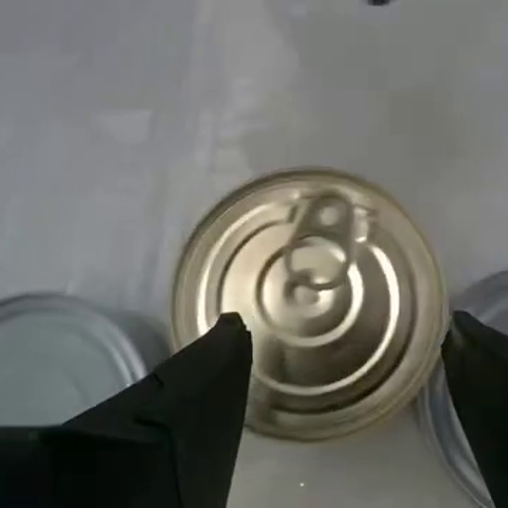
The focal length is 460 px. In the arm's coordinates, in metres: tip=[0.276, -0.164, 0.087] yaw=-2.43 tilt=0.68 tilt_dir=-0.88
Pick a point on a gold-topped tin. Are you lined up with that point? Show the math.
Gold-topped tin: pixel (311, 299)
Spot straight below the gripper: (334, 357)
Error right in the picture ≈ -0.008 m
Error up in the picture ≈ 0.019 m
Picture right, in the arm's axes = (cos(yaw), sin(yaw)) = (cos(-2.43), sin(-2.43)) = (-0.757, -0.653)
Picture up, in the arm's axes = (-sin(yaw), cos(yaw)) = (0.653, -0.757)
Move = error right × picture right + error up × picture up = -0.008 × (-0.757, -0.653) + 0.019 × (0.653, -0.757) = (0.018, -0.009) m
Target = tip + move = (0.276, -0.164) + (0.018, -0.009) = (0.294, -0.173) m
Length of the move = √(0.018² + (-0.009)²) = 0.02012 m
Lined up (within 0.02 m)? 0.02012 ≥ 0.02, so no
